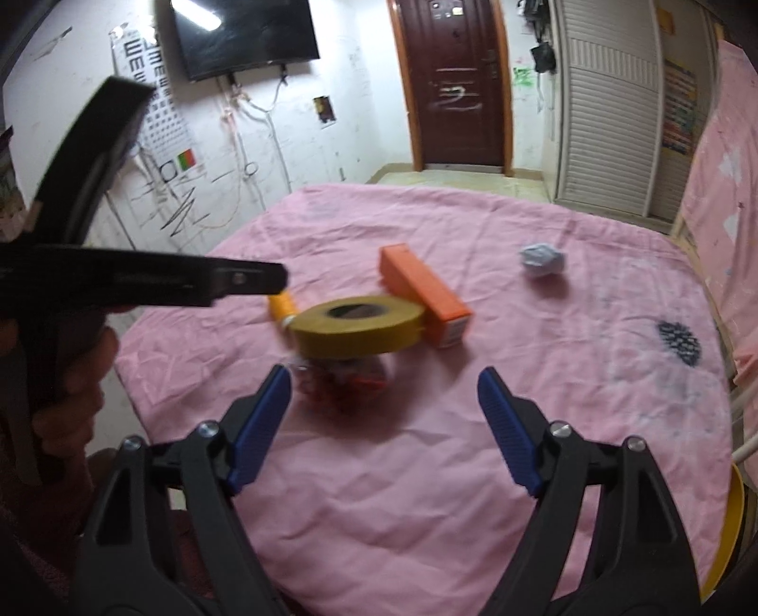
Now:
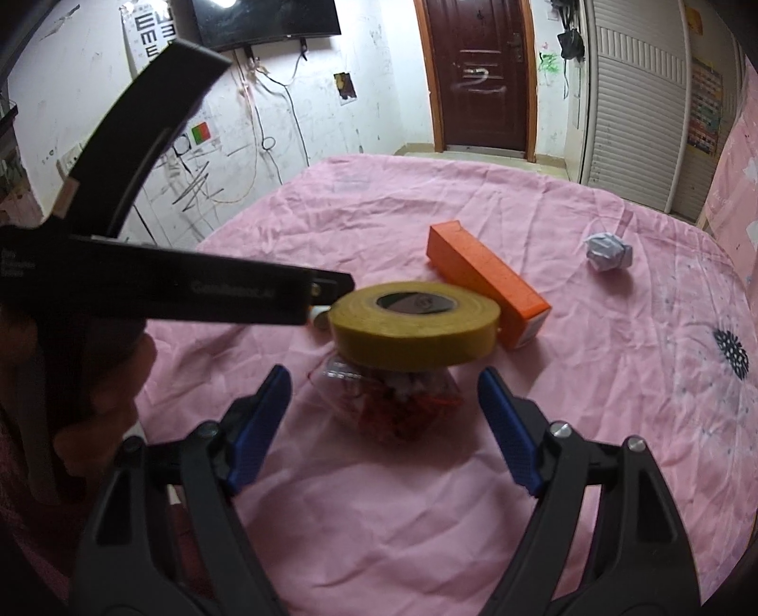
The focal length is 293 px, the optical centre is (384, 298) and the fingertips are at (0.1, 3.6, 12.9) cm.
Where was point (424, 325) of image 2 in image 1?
[351, 324]
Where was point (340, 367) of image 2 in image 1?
[300, 361]
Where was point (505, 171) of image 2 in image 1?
[457, 194]
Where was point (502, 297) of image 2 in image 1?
[431, 305]
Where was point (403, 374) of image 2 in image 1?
[337, 361]
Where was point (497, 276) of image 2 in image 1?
[429, 287]
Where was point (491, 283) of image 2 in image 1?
[423, 294]
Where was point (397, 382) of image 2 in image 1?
[335, 368]
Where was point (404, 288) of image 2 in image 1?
[355, 301]
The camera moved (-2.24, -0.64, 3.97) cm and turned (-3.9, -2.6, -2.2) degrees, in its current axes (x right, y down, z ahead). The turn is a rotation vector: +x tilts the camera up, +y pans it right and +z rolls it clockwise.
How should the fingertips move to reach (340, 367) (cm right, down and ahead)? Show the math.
In image 1: (300, 361)
Lens distortion: small
Without the rotation = (300, 361) rotated by (3.9, 2.6, 2.2) degrees = (313, 337)
Shift in y = 337 - 367 = -30 px
Pixels from centre = 337 - 298 = 39 px
Depth = (focal length * move down - pixels from centre * move ahead) / shift = (293 * (-0.64) - 39 * 3.97) / (-30) = (-187.52 - 154.83) / (-30) = -342.35 / (-30) = 11.4 cm
Right of the camera = (x - centre x) * depth / focal length = (340 - 384) * 11.4 / 293 = -1.7 cm
Down from the camera = (y - centre y) * depth / focal length = (367 - 298) * 11.4 / 293 = 2.7 cm
Offset = (right, down, depth) - fingertips = (-1.7, 2.7, 11.4) - (0.1, 3.6, 12.9) = (-1.8, -0.9, -1.5) cm
Between the fingers? maybe
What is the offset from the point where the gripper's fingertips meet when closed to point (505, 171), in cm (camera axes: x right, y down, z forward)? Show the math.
In image 1: (457, 194)
Lens distortion: too large to triangulate
Estimated depth ≈ 27.2 cm
Right of the camera ≈ 12.9 cm
Down from the camera ≈ -13.6 cm
Offset = (right, down, depth) - fingertips = (12.9, -13.6, 27.2) - (0.1, 3.6, 12.9) = (12.8, -17.2, 14.3) cm
Between the fingers? no
